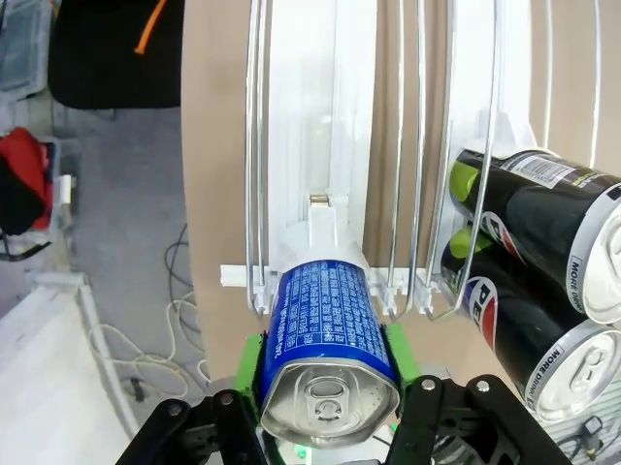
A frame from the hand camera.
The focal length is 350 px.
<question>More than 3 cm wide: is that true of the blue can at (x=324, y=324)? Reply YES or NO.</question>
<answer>YES.</answer>
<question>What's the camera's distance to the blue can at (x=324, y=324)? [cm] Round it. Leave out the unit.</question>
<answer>13</answer>
